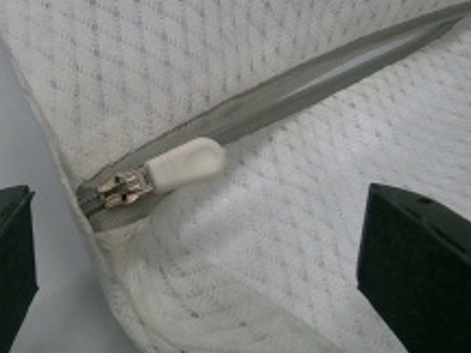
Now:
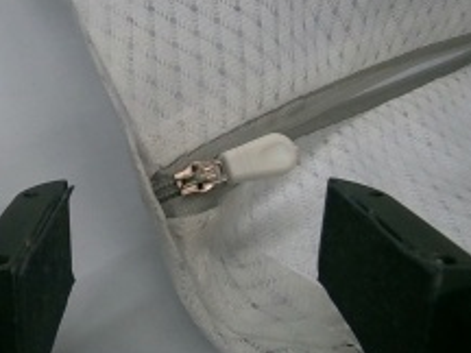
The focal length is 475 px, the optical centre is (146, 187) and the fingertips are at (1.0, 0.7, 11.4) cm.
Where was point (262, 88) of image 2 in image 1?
[190, 91]
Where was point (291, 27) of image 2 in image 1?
[219, 25]
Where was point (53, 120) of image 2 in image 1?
out of view
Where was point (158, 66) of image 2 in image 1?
[79, 76]
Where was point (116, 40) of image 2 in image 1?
[37, 51]
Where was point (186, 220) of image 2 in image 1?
[112, 233]
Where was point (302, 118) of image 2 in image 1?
[238, 118]
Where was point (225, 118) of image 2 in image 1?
[152, 125]
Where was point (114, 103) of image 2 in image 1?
[37, 117]
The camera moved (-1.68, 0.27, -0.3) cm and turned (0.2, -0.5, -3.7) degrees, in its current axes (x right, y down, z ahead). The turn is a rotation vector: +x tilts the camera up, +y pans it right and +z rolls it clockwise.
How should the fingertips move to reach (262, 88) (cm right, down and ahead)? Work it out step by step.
Match in image 1: (190, 91)
Lens distortion: small
Corrected for the turn = (190, 91) rotated by (-0.2, 0.5, 3.7) degrees = (200, 96)
Disparity in x = 200 - 262 = -62 px
Pixels from centre = 200 - 146 = 54 px
Depth = (focal length * move right - pixels from centre * move ahead) / disparity = (475 * (-1.68) - 54 * (-0.3)) / (-62) = (-798 - (-16.2)) / (-62) = -781.8 / (-62) = 12.6 cm
Right of the camera = (x - centre x) * depth / focal length = (262 - 146) * 12.6 / 475 = 3.1 cm
Down from the camera = (y - centre y) * depth / focal length = (88 - 187) * 12.6 / 475 = -2.6 cm
From the fingertips = (right, down, depth) - fingertips = (3.1, -2.6, 12.6) - (1.0, 0.7, 11.4) = (2.1, -3.3, 1.2) cm
Between the fingers? no
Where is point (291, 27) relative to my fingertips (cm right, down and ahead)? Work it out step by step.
Match in image 1: (219, 25)
Lens distortion: small
Corrected for the turn = (219, 25) rotated by (-0.2, 0.5, 3.7) degrees = (233, 32)
Disparity in x = 233 - 291 = -58 px
Pixels from centre = 233 - 146 = 87 px
Depth = (focal length * move right - pixels from centre * move ahead) / disparity = (475 * (-1.68) - 87 * (-0.3)) / (-58) = (-798 - (-26.1)) / (-58) = -771.9 / (-58) = 13.3 cm
Right of the camera = (x - centre x) * depth / focal length = (291 - 146) * 13.3 / 475 = 4.1 cm
Down from the camera = (y - centre y) * depth / focal length = (27 - 187) * 13.3 / 475 = -4.5 cm
From the fingertips = (right, down, depth) - fingertips = (4.1, -4.5, 13.3) - (1.0, 0.7, 11.4) = (3.1, -5.2, 1.9) cm
Between the fingers? no
